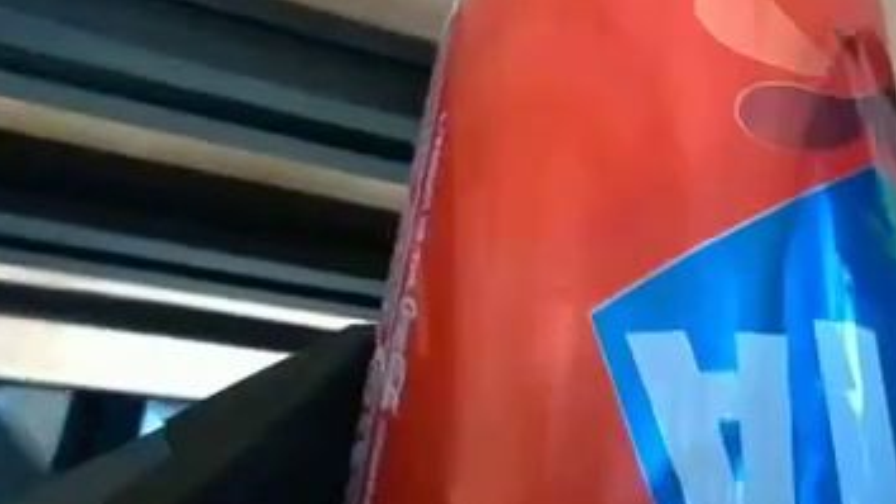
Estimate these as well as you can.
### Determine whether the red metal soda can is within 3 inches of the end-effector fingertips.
yes

